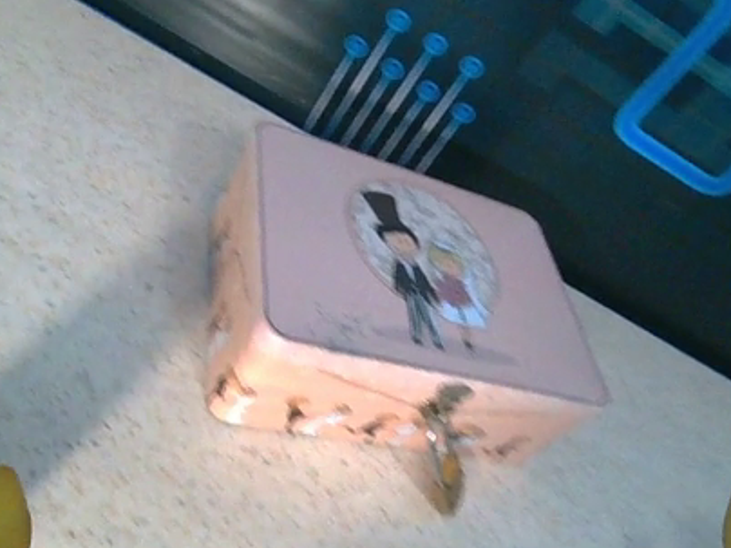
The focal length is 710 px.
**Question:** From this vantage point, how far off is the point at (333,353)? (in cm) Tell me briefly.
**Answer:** The estimated depth of the point at (333,353) from the camera is 36.5 centimeters.

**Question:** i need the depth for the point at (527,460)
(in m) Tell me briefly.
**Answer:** Seen from the camera, the point at (527,460) lies at a depth of 0.511 meters.

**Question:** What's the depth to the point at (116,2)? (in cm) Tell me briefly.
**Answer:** The camera is separated from the point at (116,2) by 61.0 centimeters.

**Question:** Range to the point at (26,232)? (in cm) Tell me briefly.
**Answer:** The camera sees the point at (26,232) at a depth of 41.9 centimeters.

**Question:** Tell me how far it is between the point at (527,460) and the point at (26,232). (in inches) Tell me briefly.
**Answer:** A string stretched from the point at (527,460) to the point at (26,232) would measure 14.5 inches.

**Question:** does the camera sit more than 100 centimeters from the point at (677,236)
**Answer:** No

